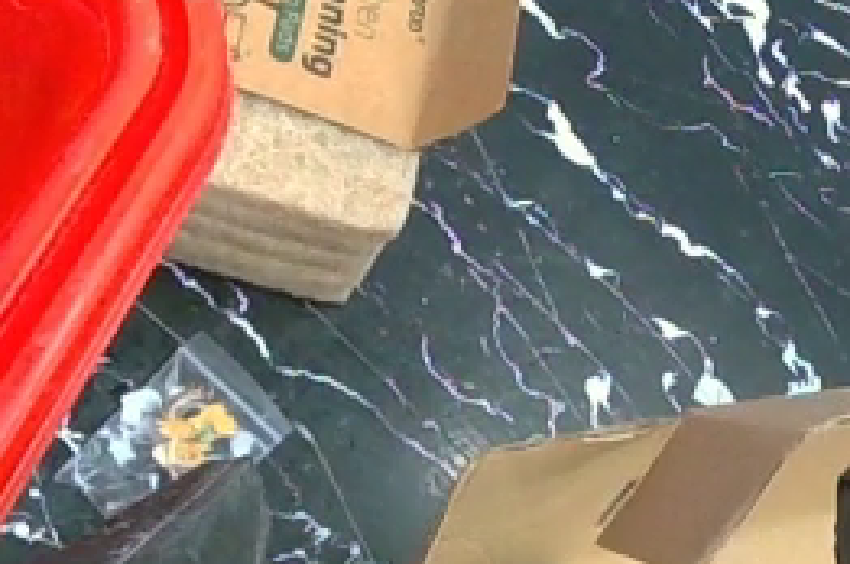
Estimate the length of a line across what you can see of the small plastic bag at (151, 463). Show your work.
Actual size ≈ 5.7 cm
Opposite edges: (98, 511), (249, 377)
Size in the image = √((249 - 98)² + (511 - 377)²) = 202 px
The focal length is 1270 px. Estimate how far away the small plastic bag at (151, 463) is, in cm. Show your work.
Depth = focal length × actual size / size in the image = 1270 × 5.7 / 202 = 35.8 cm
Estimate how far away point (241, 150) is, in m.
0.354
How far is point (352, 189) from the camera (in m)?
0.366
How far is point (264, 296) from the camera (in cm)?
39.4
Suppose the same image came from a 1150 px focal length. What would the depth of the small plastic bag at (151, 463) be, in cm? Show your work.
Depth = focal length × actual size / size in the image = 1150 × 5.7 / 202 = 32.5 cm
